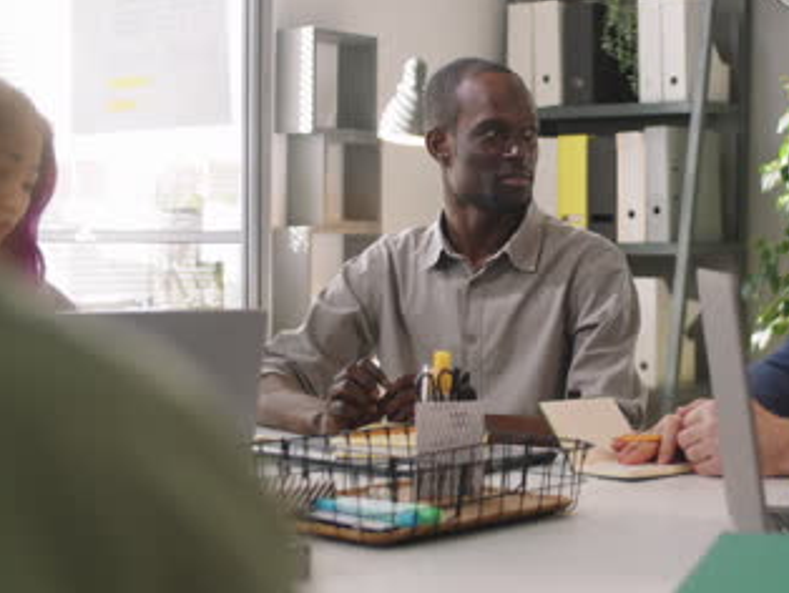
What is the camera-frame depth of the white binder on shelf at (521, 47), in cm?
468.0
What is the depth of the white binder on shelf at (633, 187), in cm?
450.4
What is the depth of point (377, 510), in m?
1.44
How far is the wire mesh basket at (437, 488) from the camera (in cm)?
157.1
